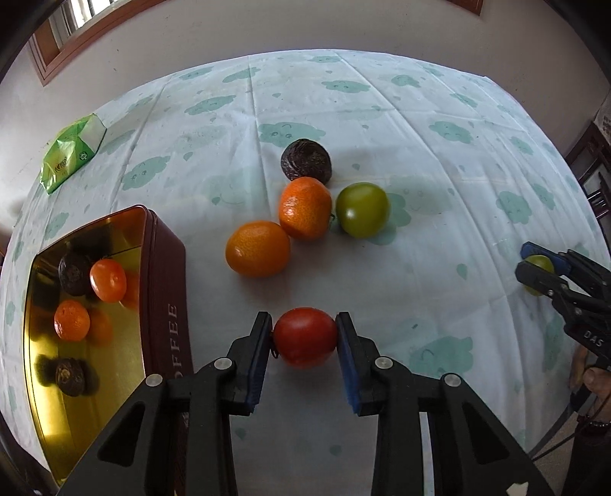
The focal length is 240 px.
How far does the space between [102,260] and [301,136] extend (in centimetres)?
20.7

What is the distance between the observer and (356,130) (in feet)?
0.69

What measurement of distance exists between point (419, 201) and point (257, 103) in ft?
0.72

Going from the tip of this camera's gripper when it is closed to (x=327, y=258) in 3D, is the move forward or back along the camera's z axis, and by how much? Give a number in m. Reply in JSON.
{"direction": "forward", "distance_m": 0.026}

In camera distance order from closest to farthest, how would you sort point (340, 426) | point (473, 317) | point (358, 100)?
point (340, 426) → point (473, 317) → point (358, 100)

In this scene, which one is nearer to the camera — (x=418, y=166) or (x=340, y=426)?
(x=340, y=426)

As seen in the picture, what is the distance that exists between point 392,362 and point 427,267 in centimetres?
10.1

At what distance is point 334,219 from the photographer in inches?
6.59

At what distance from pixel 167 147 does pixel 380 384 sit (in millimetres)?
289

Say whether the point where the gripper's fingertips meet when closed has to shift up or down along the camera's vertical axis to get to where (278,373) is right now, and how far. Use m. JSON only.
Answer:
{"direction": "down", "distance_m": 0.033}

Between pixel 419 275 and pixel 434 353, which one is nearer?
pixel 434 353

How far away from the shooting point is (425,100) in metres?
0.25

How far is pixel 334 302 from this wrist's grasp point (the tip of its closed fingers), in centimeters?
2.5

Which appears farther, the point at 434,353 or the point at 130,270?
the point at 130,270

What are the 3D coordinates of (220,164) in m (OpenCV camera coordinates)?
(-0.077, -0.088, 0.195)

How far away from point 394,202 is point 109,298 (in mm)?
232

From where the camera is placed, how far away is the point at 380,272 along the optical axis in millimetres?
151

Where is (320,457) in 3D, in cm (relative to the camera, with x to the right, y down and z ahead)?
(1.0, 12.0, 10.4)

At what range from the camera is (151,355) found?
0.09m

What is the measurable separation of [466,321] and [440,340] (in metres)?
0.03

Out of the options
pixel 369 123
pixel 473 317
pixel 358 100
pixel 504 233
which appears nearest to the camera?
pixel 473 317

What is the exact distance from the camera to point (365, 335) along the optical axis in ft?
0.45

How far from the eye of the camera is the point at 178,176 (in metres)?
0.19

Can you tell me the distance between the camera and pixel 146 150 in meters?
0.22

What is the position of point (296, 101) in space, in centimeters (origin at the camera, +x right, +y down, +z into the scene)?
(-0.9, -19.1, 23.7)

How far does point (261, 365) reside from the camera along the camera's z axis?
0.278 ft

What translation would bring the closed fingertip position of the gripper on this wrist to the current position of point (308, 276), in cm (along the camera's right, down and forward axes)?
(0.3, -2.4, 2.1)
